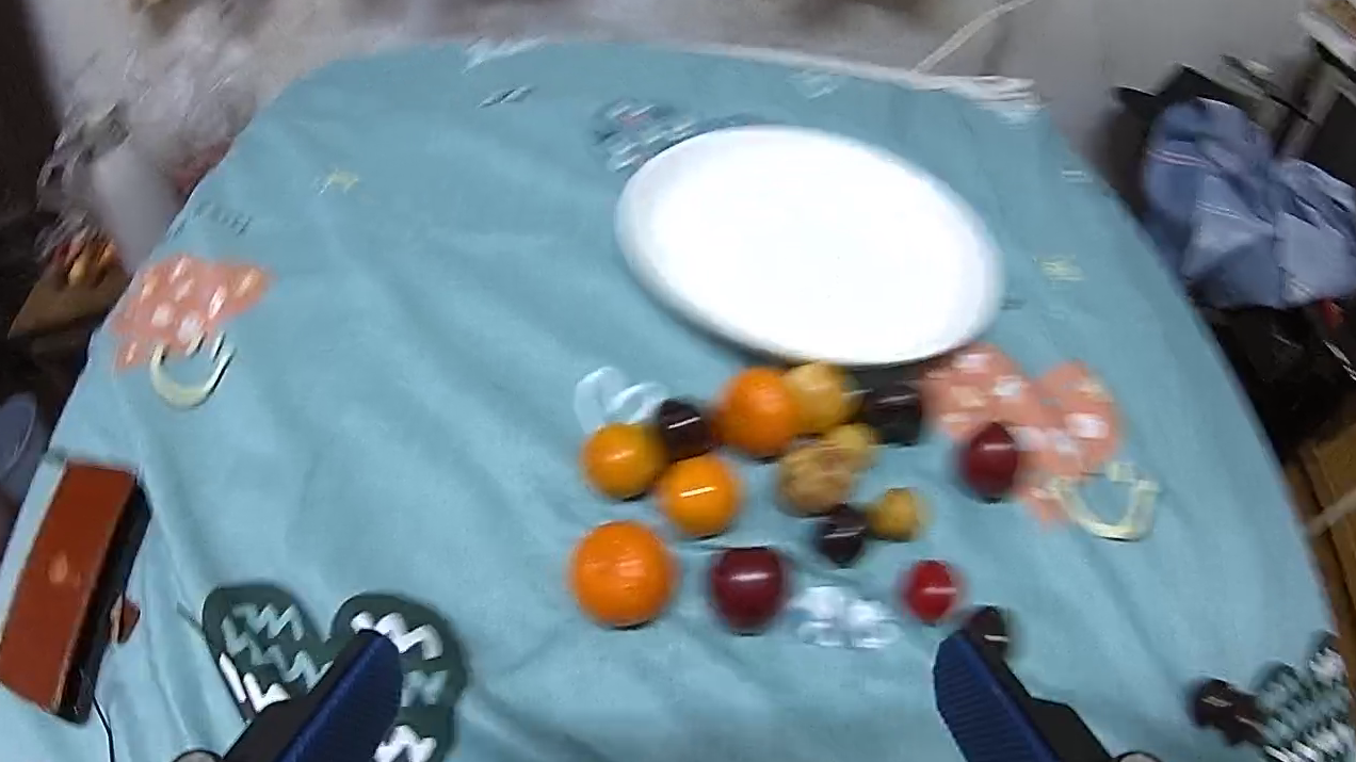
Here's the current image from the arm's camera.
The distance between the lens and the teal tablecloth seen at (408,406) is 0.35 m.
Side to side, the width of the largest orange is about 0.05 m.
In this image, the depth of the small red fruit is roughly 0.28 m.
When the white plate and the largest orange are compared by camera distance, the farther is the white plate.
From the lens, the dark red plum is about 0.27 m away.
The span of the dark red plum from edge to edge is 0.03 m.
